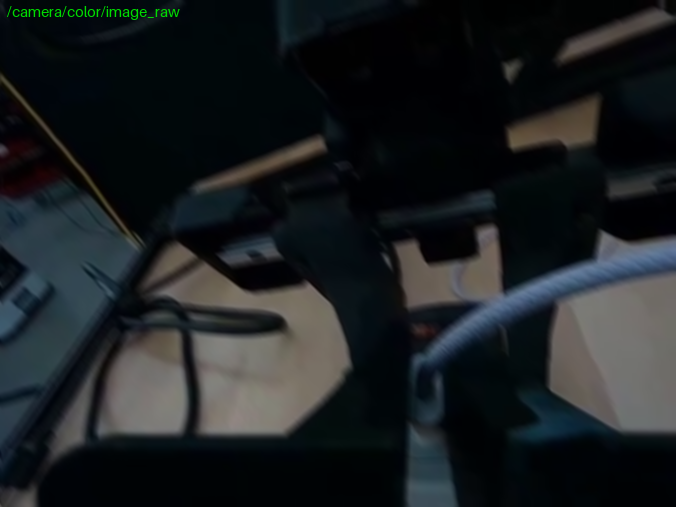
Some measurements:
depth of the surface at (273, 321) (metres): 0.431
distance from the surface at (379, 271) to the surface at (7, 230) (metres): 5.056
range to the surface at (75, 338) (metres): 2.409
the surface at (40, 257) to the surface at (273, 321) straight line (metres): 3.957
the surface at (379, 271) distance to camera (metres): 0.166
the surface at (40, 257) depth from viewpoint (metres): 3.696
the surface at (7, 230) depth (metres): 4.273
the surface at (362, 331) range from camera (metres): 0.166
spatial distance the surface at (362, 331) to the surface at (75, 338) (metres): 2.642
